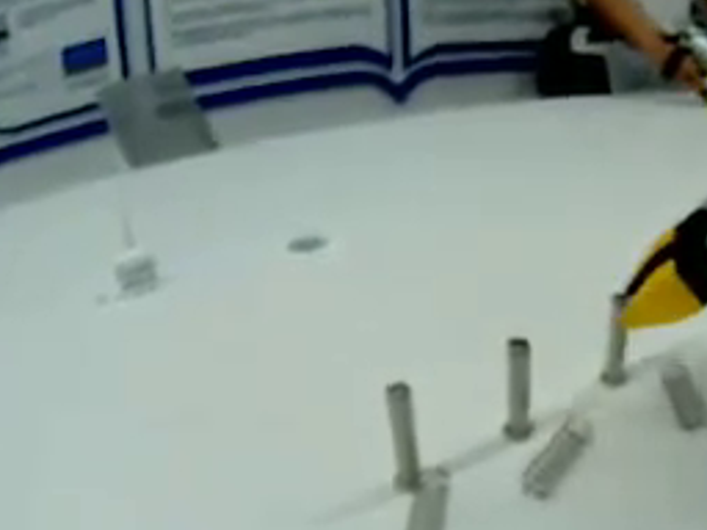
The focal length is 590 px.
farther of the surface at (205, 136) and the surface at (269, 360): surface at (205, 136)
farther of the surface at (584, 291) and the surface at (412, 440): surface at (584, 291)
farther of the surface at (603, 525) and the surface at (158, 12): surface at (158, 12)
the surface at (550, 420) distance to camera (inches): 12.0
